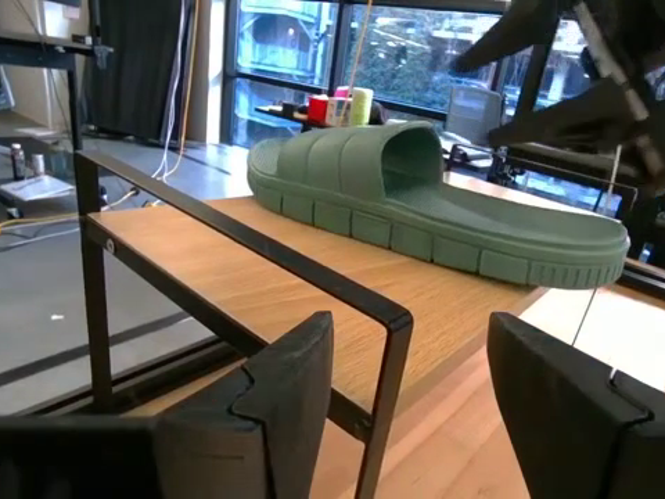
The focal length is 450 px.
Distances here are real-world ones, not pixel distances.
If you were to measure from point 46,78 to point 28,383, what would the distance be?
316.3 cm

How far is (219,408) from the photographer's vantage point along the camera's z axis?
0.207 feet

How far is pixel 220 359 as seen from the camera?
35.0cm

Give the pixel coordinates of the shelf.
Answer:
(408, 395)

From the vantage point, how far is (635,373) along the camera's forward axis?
42.0cm

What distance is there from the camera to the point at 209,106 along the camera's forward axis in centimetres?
478.6

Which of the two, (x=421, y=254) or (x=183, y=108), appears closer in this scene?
(x=421, y=254)

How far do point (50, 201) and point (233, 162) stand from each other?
5.825ft

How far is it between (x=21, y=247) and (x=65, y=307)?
700 mm

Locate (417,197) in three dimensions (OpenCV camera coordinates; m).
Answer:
(0.050, -0.030, 0.257)

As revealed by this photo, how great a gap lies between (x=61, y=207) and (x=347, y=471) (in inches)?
119.83

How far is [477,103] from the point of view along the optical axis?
3.09 m

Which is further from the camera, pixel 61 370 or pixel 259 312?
pixel 61 370

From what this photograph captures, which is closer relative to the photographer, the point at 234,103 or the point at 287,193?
the point at 287,193

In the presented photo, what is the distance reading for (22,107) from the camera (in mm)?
3925

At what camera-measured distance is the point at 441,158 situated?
0.966ft

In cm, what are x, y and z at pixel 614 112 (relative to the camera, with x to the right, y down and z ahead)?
(16.0, -7.8, 24.0)

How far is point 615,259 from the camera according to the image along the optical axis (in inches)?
8.02
